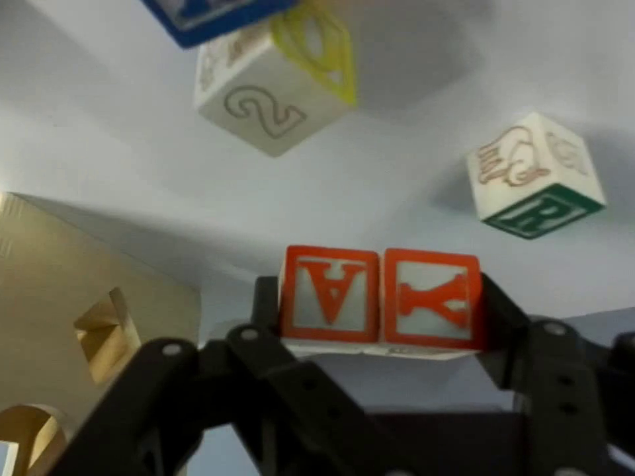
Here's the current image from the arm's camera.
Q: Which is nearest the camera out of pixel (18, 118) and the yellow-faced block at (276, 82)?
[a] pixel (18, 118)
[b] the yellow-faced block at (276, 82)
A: b
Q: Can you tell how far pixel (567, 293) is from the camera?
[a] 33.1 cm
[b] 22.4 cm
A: a
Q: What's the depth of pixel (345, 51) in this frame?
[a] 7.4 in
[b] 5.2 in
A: b
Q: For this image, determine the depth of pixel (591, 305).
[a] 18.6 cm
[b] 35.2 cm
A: b
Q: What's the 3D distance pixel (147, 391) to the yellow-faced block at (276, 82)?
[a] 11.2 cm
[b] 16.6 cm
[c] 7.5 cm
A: c
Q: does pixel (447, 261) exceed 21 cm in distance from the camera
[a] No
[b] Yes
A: a
